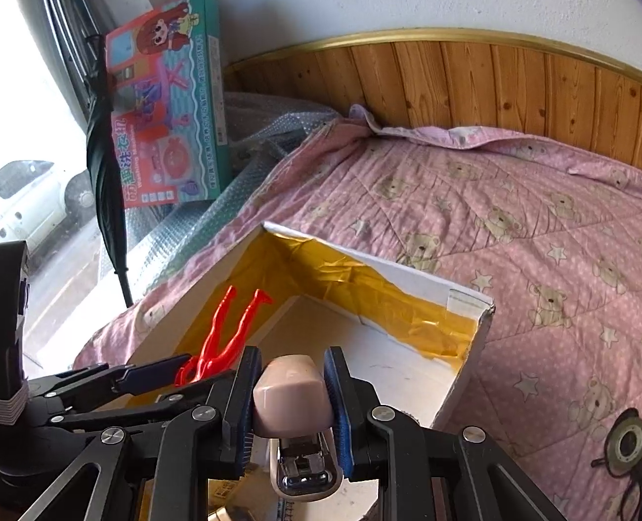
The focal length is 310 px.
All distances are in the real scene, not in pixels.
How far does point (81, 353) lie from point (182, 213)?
39.1cm

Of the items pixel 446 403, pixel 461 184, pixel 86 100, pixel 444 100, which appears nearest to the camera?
pixel 446 403

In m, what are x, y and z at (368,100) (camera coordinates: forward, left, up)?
(0.573, -0.106, 0.335)

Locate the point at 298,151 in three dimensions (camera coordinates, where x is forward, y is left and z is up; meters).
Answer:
(0.521, 0.038, 0.196)

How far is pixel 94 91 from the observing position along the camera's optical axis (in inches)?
18.65

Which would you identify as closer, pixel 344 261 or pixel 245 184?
pixel 344 261

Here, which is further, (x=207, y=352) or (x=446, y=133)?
(x=446, y=133)

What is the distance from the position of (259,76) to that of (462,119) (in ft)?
1.658

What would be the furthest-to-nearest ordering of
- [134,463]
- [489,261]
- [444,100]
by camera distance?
[444,100], [489,261], [134,463]

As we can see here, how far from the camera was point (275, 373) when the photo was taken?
93 mm

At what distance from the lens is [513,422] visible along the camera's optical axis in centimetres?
20.5

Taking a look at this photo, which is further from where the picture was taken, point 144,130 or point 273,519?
point 144,130

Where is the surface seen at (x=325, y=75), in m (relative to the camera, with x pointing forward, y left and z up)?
(0.578, -0.020, 0.405)

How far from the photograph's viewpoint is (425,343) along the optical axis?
0.259 metres

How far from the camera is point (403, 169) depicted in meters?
0.484

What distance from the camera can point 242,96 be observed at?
0.601 meters

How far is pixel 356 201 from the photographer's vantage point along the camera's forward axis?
445 mm

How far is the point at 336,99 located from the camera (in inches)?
24.05

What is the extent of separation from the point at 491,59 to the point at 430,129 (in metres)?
0.194

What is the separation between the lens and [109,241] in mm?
461

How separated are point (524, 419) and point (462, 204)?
0.287m

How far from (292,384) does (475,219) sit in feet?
1.230

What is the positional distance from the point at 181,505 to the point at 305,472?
0.049 meters
